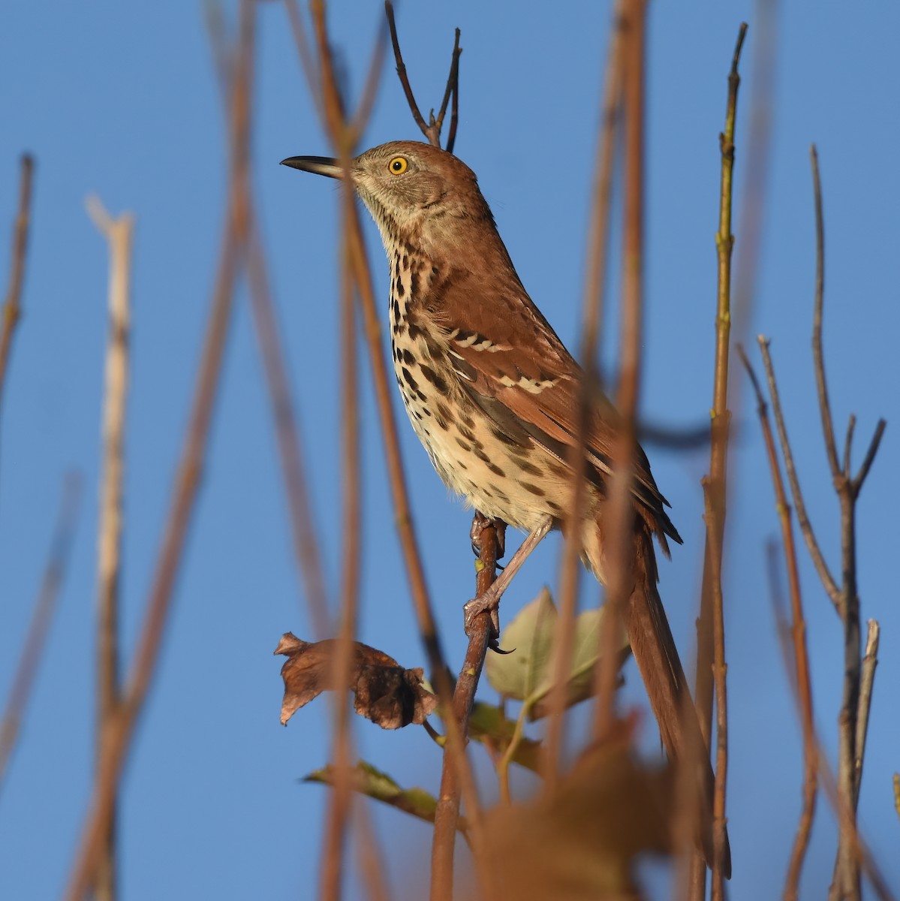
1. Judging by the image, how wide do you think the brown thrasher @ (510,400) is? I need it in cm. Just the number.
5.6
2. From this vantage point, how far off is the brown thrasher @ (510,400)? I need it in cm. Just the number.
58.0
